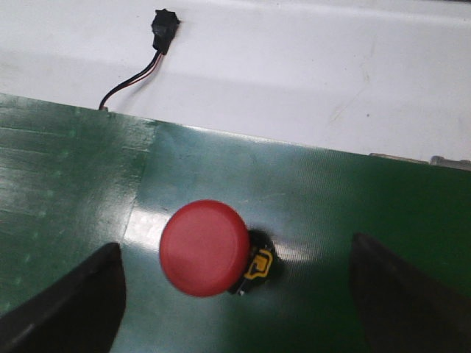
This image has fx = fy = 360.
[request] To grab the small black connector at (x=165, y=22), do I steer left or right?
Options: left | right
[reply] left
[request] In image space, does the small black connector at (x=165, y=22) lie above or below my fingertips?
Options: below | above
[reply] above
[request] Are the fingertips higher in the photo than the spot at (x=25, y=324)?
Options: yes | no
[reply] yes
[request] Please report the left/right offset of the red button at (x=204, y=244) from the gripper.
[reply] Left 1.4 centimeters
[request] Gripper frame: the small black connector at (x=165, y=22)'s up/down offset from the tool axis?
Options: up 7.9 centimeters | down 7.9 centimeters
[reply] up 7.9 centimeters
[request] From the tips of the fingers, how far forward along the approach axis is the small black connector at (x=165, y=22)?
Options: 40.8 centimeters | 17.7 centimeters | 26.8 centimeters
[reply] 26.8 centimeters
